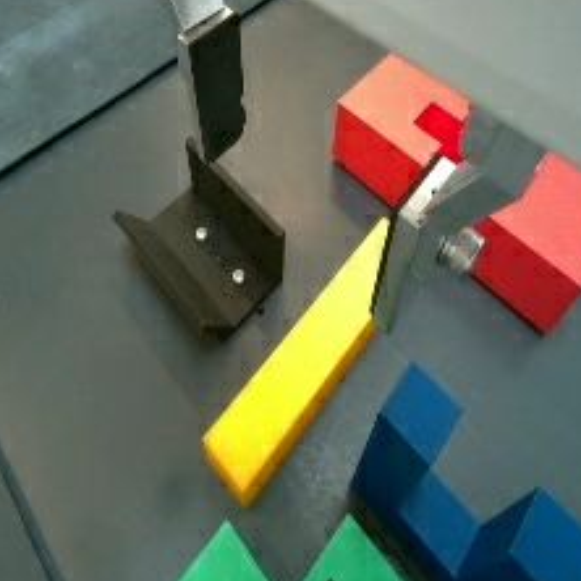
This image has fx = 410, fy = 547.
Estimate how far point (22, 566) lies from point (263, 404) in the physical scene.
Options: 0.10 metres | 0.17 metres
0.17 metres
From this vantage point, how far off is point (22, 566)?
Options: 0.14 metres | 0.24 metres | 0.70 metres | 0.41 metres
0.24 metres
Judging from the image, how far is point (179, 346) from point (189, 197)?
Options: 0.12 metres | 0.06 metres
0.12 metres
If you measured from the camera, would point (179, 346) or point (367, 472) be closer?
Options: point (367, 472) | point (179, 346)
point (367, 472)
How far is point (260, 179) from where the picture was taken?
Options: 1.15 metres | 0.41 metres | 0.58 metres | 0.82 metres
0.41 metres
is point (32, 158) closer than 0.2 metres to the camera
Options: Yes | No
No
Any idea how far point (32, 158) is from point (367, 472)?
Options: 0.41 metres | 0.23 metres | 0.72 metres | 1.26 metres
0.41 metres
